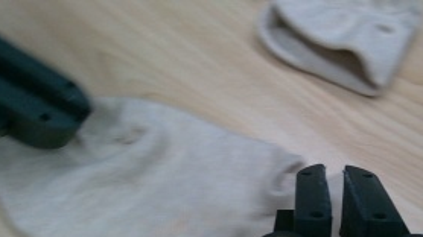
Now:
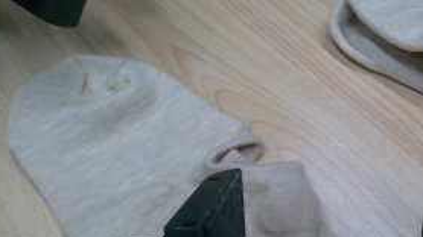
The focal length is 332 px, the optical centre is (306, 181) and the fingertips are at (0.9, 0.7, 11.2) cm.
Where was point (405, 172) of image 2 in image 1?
[332, 164]
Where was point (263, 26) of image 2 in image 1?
[193, 30]
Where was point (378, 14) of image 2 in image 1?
[303, 15]
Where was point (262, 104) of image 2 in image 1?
[191, 105]
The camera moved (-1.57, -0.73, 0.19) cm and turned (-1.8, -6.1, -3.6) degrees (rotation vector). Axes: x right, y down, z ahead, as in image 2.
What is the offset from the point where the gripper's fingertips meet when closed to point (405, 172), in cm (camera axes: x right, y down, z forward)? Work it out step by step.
Same point in image 1: (332, 164)
Lens distortion: small
Corrected for the turn = (332, 164) rotated by (1.8, 6.1, 3.6) degrees = (369, 156)
Parallax in x = 369 - 405 = -36 px
Pixels from centre = 369 - 306 = 63 px
Depth = (focal length × move right - pixels from centre × move ahead) / parallax = (332 × (-1.57) - 63 × 0.19) / (-36) = (-521.24 - 11.97) / (-36) = -533.21 / (-36) = 14.8 cm
Right of the camera = (x - centre x) × depth / focal length = (405 - 306) × 14.8 / 332 = 4.4 cm
Down from the camera = (y - centre y) × depth / focal length = (172 - 181) × 14.8 / 332 = -0.4 cm
From the fingertips = (right, down, depth) - fingertips = (4.4, -0.4, 14.8) - (0.9, 0.7, 11.2) = (3.5, -1.1, 3.6) cm
If I closed now, would that point be between the fingertips? no
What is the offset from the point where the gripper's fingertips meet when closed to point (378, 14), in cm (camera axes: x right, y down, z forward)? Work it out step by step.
Same point in image 1: (303, 15)
Lens distortion: small
Corrected for the turn = (303, 15) rotated by (1.8, 6.1, 3.6) degrees = (350, 2)
Parallax in x = 350 - 378 = -28 px
Pixels from centre = 350 - 306 = 44 px
Depth = (focal length × move right - pixels from centre × move ahead) / parallax = (332 × (-1.57) - 44 × 0.19) / (-28) = (-521.24 - 8.36) / (-28) = -529.6 / (-28) = 18.9 cm
Right of the camera = (x - centre x) × depth / focal length = (378 - 306) × 18.9 / 332 = 4.1 cm
Down from the camera = (y - centre y) × depth / focal length = (14 - 181) × 18.9 / 332 = -9.5 cm
From the fingertips = (right, down, depth) - fingertips = (4.1, -9.5, 18.9) - (0.9, 0.7, 11.2) = (3.2, -10.2, 7.7) cm
If I closed now, would that point be between the fingertips? no
